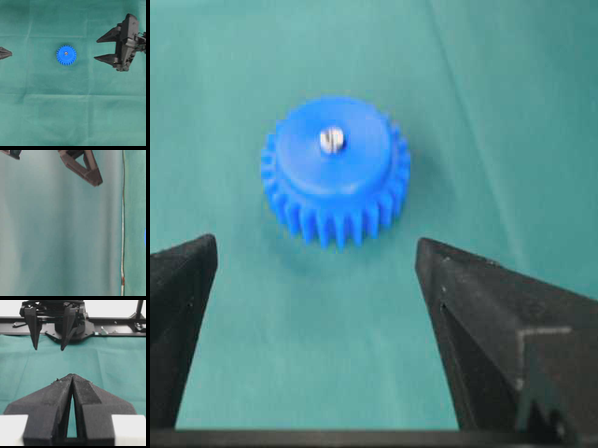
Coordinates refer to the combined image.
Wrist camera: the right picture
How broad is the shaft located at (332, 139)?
1.2 centimetres

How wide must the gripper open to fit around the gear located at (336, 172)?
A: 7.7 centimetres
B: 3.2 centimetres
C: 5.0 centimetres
A

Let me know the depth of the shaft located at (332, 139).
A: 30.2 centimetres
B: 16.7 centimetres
A

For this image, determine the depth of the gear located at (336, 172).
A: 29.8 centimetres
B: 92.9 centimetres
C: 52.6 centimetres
A

